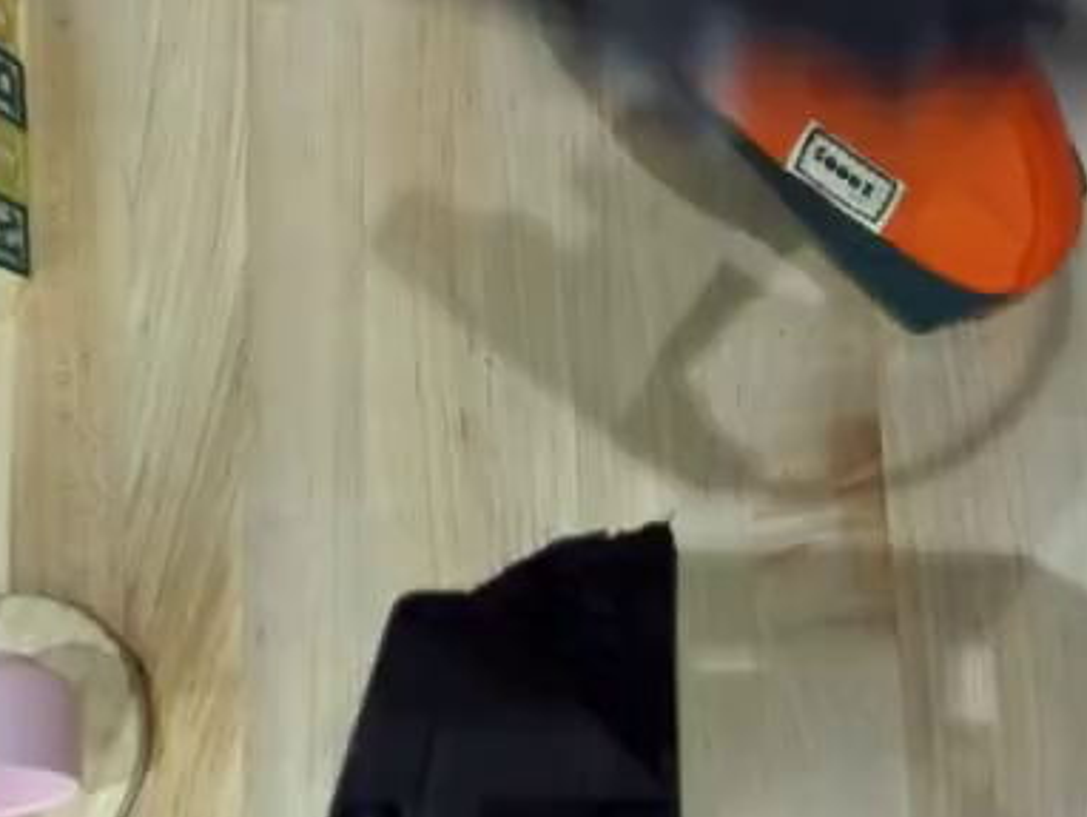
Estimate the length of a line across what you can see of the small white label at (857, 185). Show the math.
Actual size ≈ 3.6 cm
Opposite edges: (798, 144), (891, 209)
Apparent size = √((891 − 798)² + (209 − 144)²) = 113 px
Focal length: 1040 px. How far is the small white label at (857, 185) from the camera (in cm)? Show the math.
Distance = focal length × actual size ÷ apparent size = 1040 × 3.6 ÷ 113 = 33.1 cm
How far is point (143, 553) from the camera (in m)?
0.376
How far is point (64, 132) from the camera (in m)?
0.402
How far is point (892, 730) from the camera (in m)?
0.341
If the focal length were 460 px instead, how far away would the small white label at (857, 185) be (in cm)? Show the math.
Distance = focal length × actual size ÷ apparent size = 460 × 3.6 ÷ 113 = 14.7 cm
